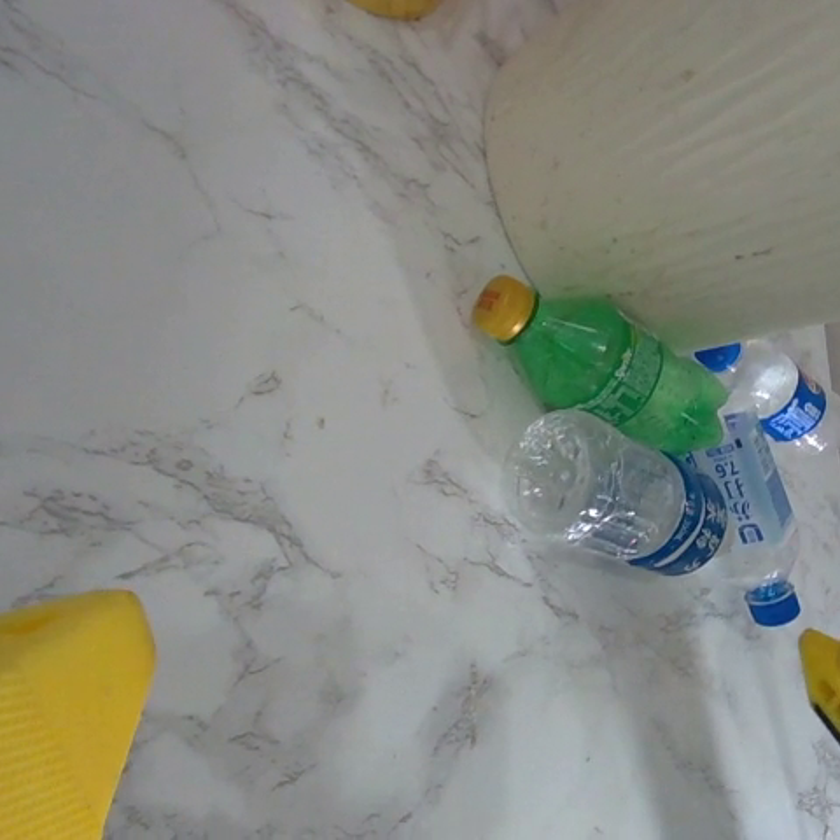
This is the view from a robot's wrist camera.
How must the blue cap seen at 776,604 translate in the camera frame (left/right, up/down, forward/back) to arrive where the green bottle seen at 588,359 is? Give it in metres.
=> 0.142 metres to the left, 0.154 metres up and 0.115 metres back.
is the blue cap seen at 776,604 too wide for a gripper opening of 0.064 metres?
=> No.
